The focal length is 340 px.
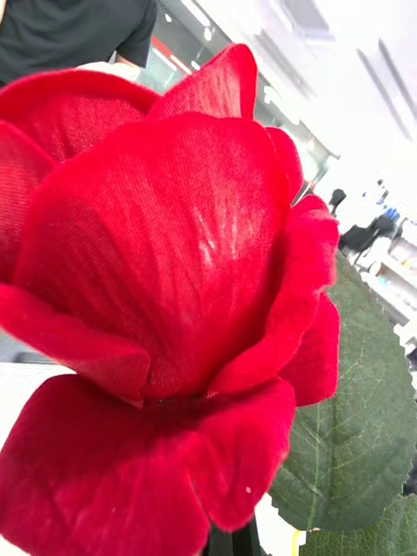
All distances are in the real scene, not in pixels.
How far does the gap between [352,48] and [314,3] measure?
59.4 centimetres

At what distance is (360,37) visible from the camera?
337.1 cm

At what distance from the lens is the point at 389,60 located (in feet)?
11.035

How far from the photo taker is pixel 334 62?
4017mm

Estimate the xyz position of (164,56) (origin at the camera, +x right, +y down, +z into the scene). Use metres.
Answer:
(-0.696, -3.688, 5.594)

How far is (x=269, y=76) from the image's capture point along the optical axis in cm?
529.1

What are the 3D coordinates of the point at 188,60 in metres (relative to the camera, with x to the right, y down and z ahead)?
(-0.292, -3.607, 5.584)

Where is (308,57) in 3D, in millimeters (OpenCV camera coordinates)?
(1299, -2806, 4285)

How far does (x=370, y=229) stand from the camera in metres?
2.090

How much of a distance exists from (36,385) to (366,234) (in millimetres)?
2107

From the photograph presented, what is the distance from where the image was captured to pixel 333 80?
4.305 metres

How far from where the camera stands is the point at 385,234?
2.035 metres

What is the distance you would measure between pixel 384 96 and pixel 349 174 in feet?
5.906

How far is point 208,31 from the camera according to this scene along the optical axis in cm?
533.4

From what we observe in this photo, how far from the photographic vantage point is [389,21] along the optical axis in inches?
117.43
